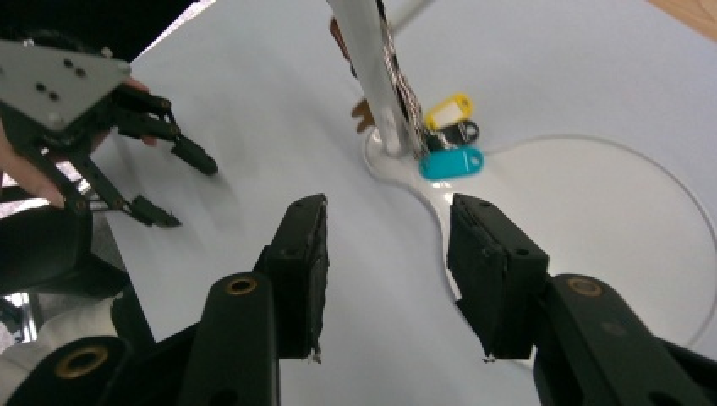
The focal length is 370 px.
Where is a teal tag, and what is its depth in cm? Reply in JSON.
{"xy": [457, 163], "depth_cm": 27.9}
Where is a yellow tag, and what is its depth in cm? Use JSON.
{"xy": [452, 112], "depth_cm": 30.9}
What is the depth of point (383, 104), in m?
0.230
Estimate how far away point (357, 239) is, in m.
0.301
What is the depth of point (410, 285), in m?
0.280
